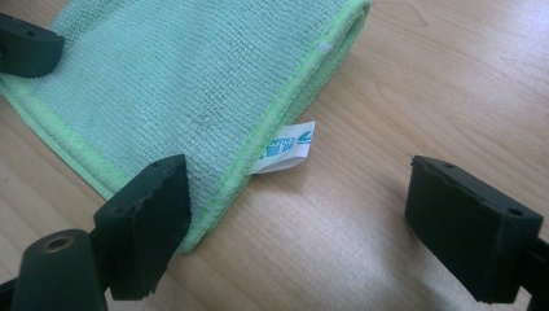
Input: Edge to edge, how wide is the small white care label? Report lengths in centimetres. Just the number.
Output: 1.1
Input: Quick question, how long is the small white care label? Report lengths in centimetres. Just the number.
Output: 2.3
